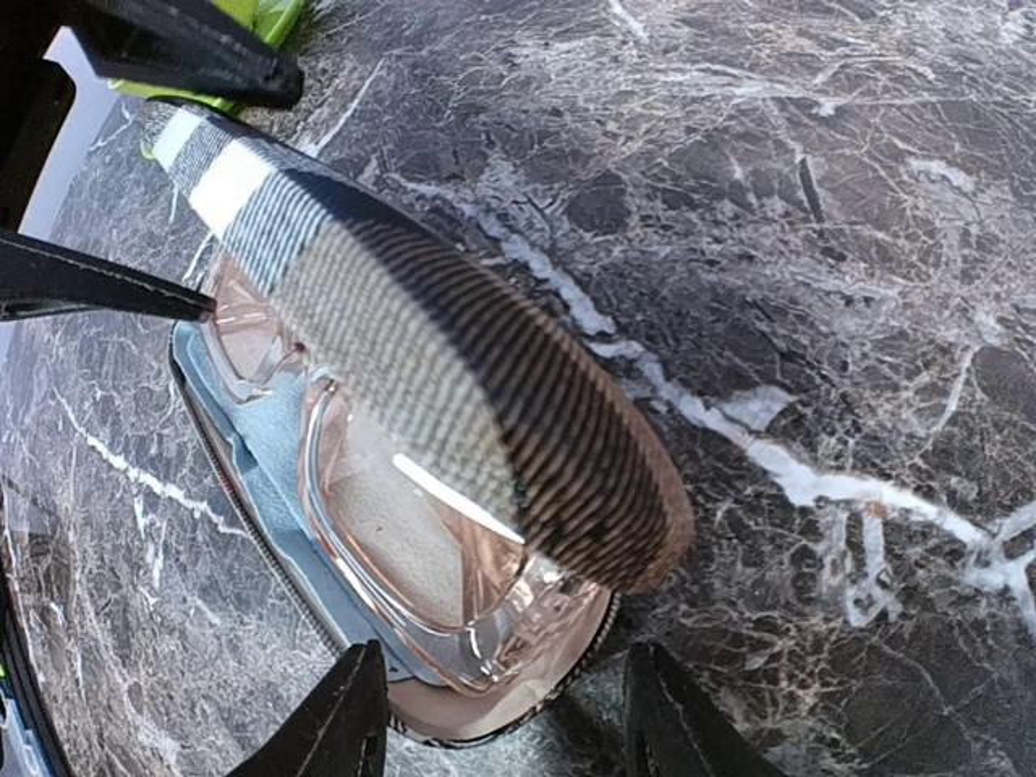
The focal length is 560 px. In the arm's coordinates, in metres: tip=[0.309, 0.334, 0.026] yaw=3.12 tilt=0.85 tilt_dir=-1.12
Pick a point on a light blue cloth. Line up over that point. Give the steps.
Light blue cloth: at (261, 429)
Going straight down, the gripper lands at: (505, 671)
Offset right in the image ≈ -0.057 m
Offset up in the image ≈ 0.050 m
Image right, in the arm's axes = (cos(yaw), sin(yaw)) = (cos(3.12), sin(3.12)) = (-1.000, 0.022)
Image up, in the arm's axes = (-sin(yaw), cos(yaw)) = (-0.022, -1.000)
Move = offset right × image right + offset up × image up = -0.057 × (-1.000, 0.022) + 0.050 × (-0.022, -1.000) = (0.056, -0.051) m
New position = tip + move = (0.309, 0.334) + (0.056, -0.051) = (0.365, 0.283) m
Distance to move = √(0.056² + (-0.051)²) = 0.076 m
Lined up before moving (within 0.02 m)? 0.076 ≥ 0.02, so no
